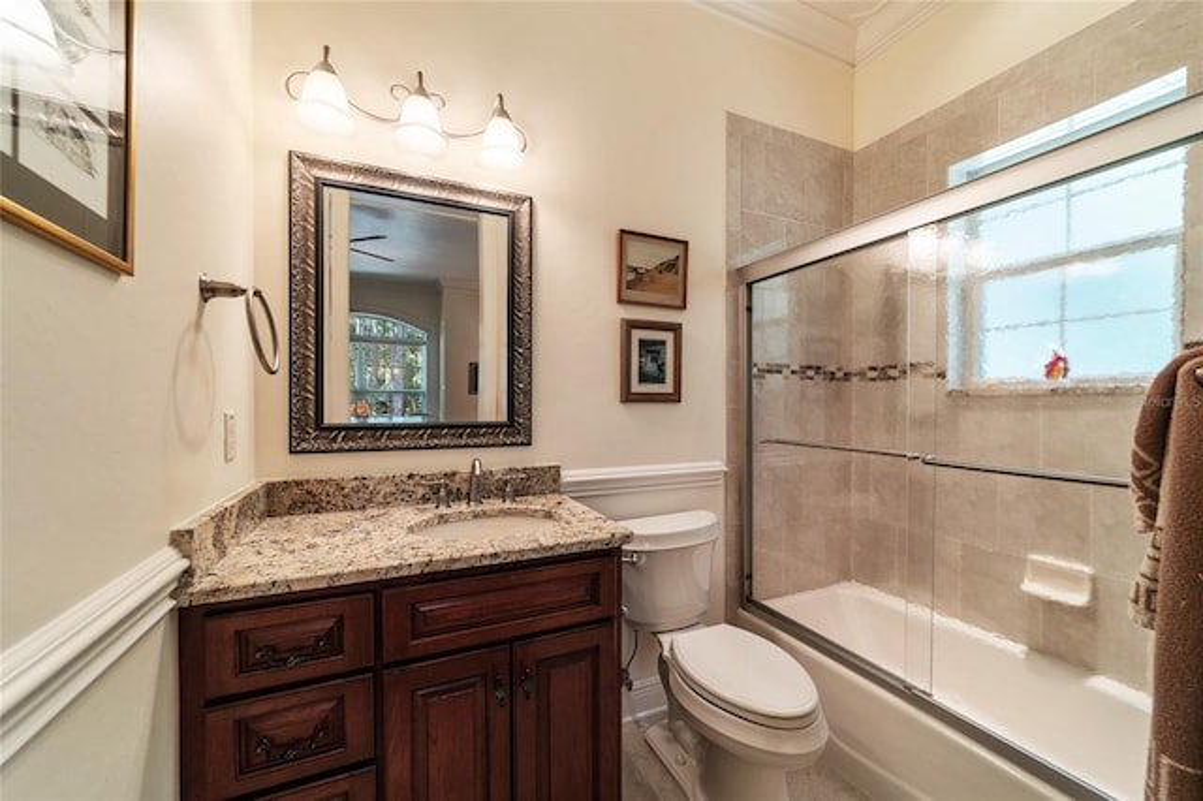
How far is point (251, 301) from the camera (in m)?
1.01
